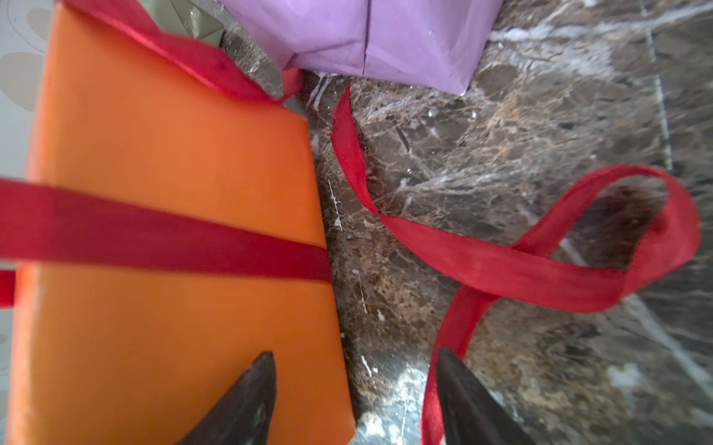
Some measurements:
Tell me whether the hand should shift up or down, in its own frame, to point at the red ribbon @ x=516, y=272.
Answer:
Up.
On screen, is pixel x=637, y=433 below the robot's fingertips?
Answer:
Yes.
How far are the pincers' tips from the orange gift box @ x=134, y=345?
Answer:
0.072 m.
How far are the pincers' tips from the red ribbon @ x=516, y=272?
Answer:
0.069 m.
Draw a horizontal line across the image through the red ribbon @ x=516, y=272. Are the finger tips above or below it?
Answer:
Below.
